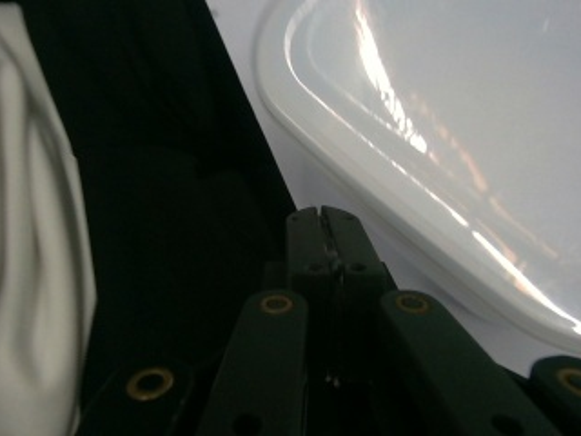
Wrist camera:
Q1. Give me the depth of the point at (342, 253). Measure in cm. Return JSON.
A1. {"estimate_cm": 8.7}

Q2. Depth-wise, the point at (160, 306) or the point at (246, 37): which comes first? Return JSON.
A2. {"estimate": "point at (246, 37)"}

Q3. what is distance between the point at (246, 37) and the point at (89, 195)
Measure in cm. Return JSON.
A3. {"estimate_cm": 15.5}

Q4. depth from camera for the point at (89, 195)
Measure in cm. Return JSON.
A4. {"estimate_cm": 26.8}

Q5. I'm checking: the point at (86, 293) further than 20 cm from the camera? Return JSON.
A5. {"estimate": true}

